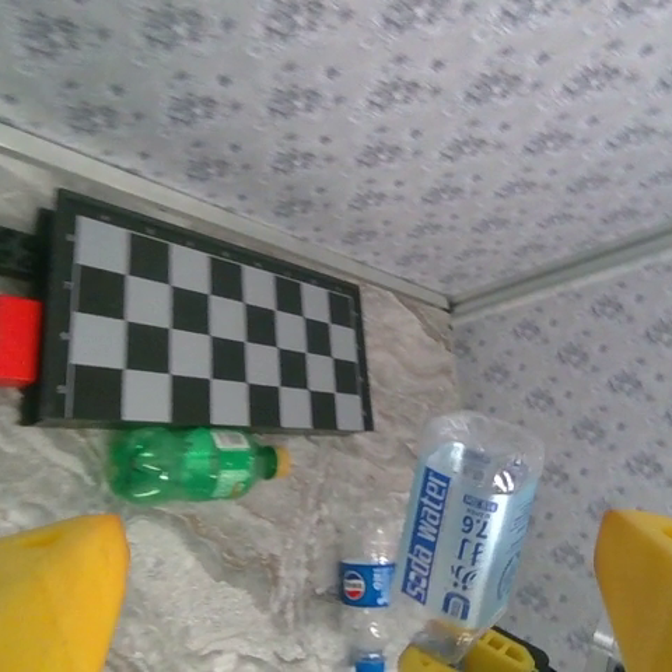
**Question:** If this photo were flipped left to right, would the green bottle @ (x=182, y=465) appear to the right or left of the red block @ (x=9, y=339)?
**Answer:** left

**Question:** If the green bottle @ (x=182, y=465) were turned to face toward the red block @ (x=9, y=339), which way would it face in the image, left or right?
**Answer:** left

